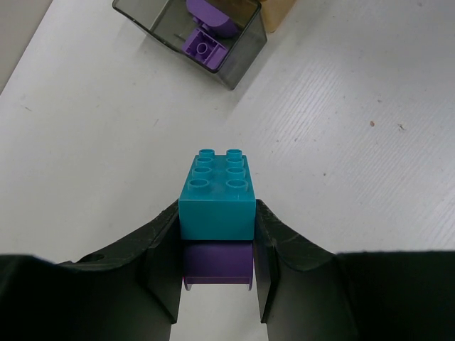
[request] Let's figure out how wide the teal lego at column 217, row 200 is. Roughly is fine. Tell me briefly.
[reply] Around 3 centimeters across.
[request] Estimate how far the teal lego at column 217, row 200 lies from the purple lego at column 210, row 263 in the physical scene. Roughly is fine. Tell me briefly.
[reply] Best guess: 3 centimeters.
